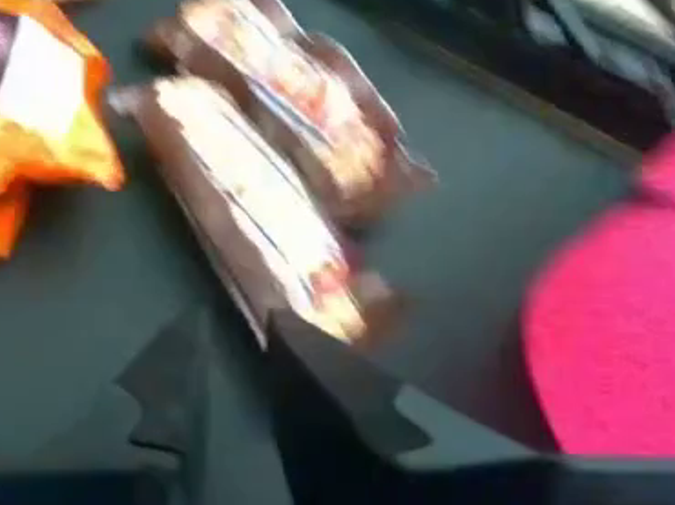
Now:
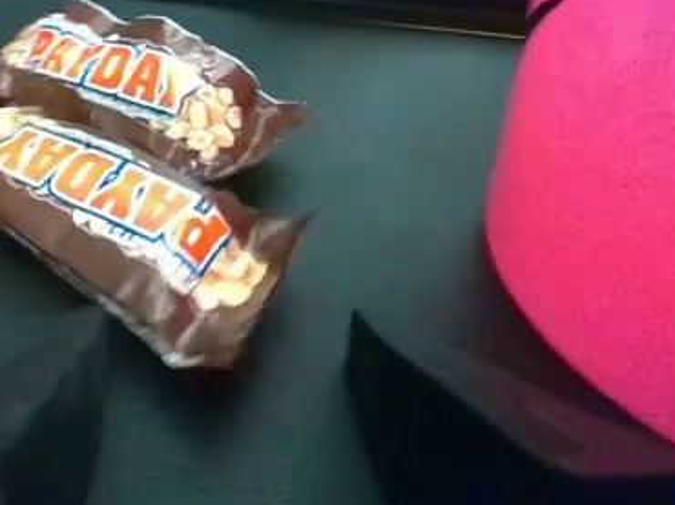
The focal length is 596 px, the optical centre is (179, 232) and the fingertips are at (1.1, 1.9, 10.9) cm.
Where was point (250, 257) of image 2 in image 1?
[357, 314]
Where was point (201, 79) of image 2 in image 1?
[359, 119]
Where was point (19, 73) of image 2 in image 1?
[199, 44]
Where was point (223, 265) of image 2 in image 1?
[335, 310]
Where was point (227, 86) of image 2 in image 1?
[379, 135]
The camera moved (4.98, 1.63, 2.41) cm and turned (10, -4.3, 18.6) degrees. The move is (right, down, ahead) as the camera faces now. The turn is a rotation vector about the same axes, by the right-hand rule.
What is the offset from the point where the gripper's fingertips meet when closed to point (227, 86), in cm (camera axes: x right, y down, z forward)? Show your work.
Same point in image 1: (379, 135)
Lens distortion: small
Without the rotation = (379, 135) rotated by (-10, 4.3, -18.6) degrees = (399, 171)
Shift in x = 399 - 227 = 172 px
Pixels from centre = 399 - 179 = 220 px
Depth = (focal length * move right - pixels from centre * move ahead) / shift = (596 * 4.98 - 220 * 2.41) / 172 = (2968.08 - 530.2) / 172 = 2437.88 / 172 = 14.2 cm
Right of the camera = (x - centre x) * depth / focal length = (227 - 179) * 14.2 / 596 = 1.1 cm
Down from the camera = (y - centre y) * depth / focal length = (86 - 232) * 14.2 / 596 = -3.5 cm
Offset = (right, down, depth) - fingertips = (1.1, -3.5, 14.2) - (1.1, 1.9, 10.9) = (0.0, -5.4, 3.3) cm
Between the fingers? no
